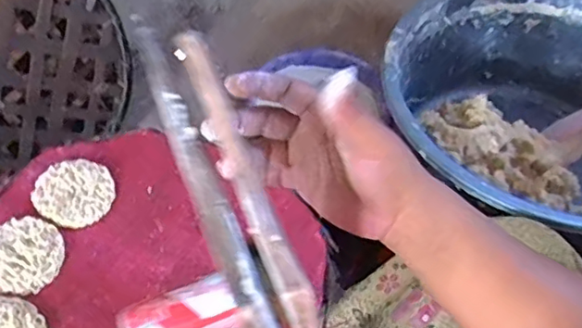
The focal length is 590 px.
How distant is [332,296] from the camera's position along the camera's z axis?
1.640 feet

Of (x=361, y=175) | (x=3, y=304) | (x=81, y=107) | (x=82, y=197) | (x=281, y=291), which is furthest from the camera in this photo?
(x=81, y=107)

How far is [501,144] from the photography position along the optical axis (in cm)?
70.8

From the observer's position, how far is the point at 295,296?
288mm

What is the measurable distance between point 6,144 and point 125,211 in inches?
10.99

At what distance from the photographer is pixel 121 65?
788 millimetres

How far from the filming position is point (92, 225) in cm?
53.1

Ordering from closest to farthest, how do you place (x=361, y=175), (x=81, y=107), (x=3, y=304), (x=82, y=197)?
(x=361, y=175)
(x=3, y=304)
(x=82, y=197)
(x=81, y=107)

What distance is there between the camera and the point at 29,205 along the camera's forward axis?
0.53 metres

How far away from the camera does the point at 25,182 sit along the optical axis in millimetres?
546

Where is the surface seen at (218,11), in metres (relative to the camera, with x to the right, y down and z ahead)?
(-0.125, -0.254, 1.020)

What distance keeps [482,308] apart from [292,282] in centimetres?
14.7

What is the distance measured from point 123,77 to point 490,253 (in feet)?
1.91

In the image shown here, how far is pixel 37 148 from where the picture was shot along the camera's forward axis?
0.74 m

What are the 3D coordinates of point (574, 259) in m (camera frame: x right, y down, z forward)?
(0.264, 0.092, 0.572)

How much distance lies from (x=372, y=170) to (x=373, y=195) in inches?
0.75

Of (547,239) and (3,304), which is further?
(547,239)

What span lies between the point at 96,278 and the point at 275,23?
0.69 meters

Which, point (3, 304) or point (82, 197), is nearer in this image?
point (3, 304)

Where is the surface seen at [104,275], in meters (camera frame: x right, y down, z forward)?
(-0.164, 0.097, 0.495)

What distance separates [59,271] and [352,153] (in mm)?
302

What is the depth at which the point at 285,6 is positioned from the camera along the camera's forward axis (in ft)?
3.55

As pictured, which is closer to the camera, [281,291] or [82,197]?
[281,291]
